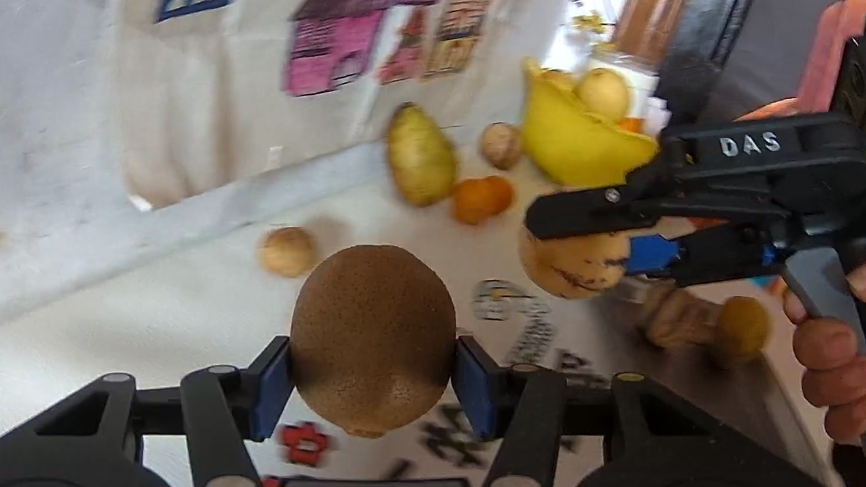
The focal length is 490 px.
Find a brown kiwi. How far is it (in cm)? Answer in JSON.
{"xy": [372, 340], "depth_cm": 12.8}
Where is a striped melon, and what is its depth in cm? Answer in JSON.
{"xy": [575, 263], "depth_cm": 18.4}
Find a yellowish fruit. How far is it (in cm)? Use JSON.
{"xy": [745, 333], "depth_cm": 28.2}
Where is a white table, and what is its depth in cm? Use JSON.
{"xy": [42, 353], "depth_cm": 15.3}
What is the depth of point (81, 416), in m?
0.076
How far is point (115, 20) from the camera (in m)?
0.142
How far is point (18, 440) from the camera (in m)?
0.059
